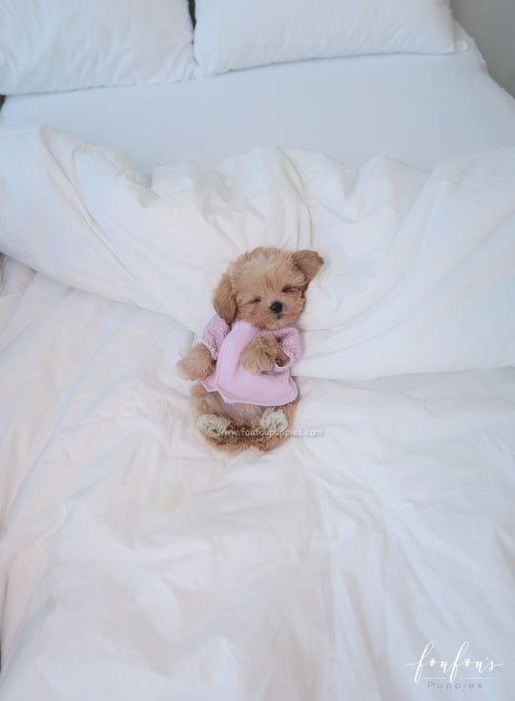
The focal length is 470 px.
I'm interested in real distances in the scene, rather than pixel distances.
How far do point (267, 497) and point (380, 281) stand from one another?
1.39 ft

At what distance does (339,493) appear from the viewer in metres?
0.73

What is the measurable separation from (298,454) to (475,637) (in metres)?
0.34

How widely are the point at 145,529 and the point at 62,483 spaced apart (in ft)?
0.58

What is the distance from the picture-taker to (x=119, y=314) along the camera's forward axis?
1016 mm

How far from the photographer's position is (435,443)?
2.50ft

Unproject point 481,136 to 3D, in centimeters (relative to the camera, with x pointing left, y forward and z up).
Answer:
(-63, 131, 60)

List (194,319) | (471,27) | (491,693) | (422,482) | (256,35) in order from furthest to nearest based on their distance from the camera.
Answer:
(471,27) → (256,35) → (194,319) → (422,482) → (491,693)

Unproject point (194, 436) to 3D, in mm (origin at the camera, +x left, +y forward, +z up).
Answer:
(112, 826, -152)

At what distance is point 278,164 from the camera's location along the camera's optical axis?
101cm

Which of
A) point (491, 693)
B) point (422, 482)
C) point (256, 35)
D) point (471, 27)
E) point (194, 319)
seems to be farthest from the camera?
point (471, 27)

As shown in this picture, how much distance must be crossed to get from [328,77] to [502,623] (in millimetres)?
1605

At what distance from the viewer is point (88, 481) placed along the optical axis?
766 millimetres

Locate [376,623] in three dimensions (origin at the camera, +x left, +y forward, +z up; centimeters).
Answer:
(-16, 61, -36)

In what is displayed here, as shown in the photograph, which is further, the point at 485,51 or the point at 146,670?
the point at 485,51

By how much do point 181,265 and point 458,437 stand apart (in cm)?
60

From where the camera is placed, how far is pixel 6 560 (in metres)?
0.71

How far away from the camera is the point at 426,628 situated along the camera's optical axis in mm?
594

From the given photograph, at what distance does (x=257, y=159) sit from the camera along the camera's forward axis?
1.04 m

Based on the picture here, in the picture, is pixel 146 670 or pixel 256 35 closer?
pixel 146 670

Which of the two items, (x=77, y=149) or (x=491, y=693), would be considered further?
(x=77, y=149)

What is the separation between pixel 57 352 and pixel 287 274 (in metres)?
0.49

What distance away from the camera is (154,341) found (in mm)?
956
